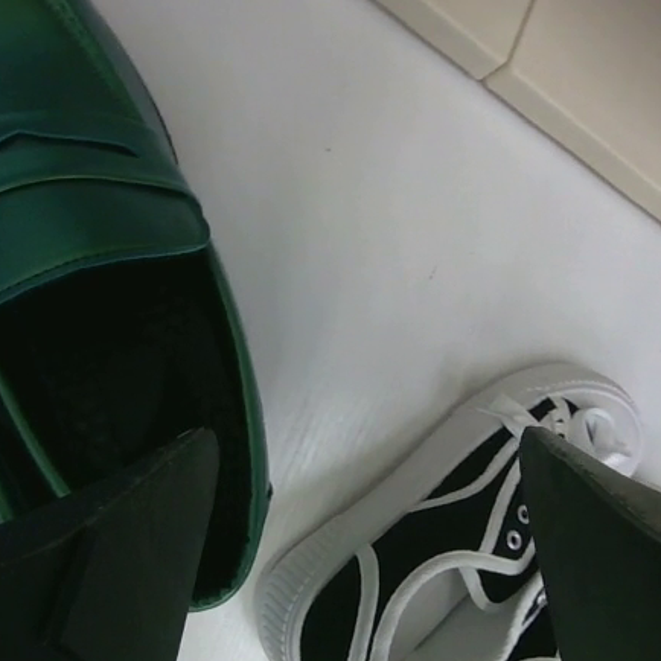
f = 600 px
> If this image loads line by line from the top down, which of the black-and-white sneaker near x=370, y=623 or the dark green shoe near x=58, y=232 appears on screen first?
The dark green shoe
> To nest the black-and-white sneaker onto the dark green shoe, which horizontal direction must the black-and-white sneaker move as the camera sees it: right or left?
Left
> To get the dark green shoe sharp after focusing on the black-and-white sneaker, would the focus have to move closer in?
Yes
> Seen from the camera, does reaching the dark green shoe from its right put the hand between the black-and-white sneaker and the dark green shoe?
Yes
> If the two were slid sideways, each keeping its distance from the camera, until they overlapped in the picture, which of the black-and-white sneaker or the dark green shoe would be partly hidden?
The black-and-white sneaker
